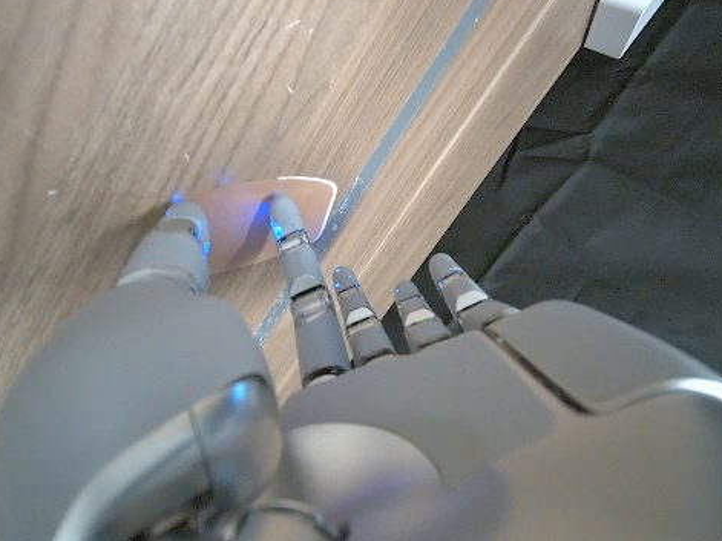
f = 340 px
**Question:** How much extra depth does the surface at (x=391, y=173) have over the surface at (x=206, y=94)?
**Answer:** Depth difference is 14.1 centimeters.

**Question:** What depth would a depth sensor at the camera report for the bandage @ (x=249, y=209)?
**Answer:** 16.0 centimeters, roughly.

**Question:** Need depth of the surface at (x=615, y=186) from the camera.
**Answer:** Depth: 43.3 centimeters.

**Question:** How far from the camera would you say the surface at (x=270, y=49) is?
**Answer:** 12.7 centimeters from the camera.

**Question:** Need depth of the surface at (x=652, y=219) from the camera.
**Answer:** 41.7 centimeters, roughly.

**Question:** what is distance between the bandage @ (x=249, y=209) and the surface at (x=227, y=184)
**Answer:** Around 1.8 centimeters.

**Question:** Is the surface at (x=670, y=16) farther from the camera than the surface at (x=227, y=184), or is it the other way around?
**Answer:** The surface at (x=670, y=16), it's more distant.

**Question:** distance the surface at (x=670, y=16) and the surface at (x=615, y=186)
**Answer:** About 18.3 centimeters, straight-line.

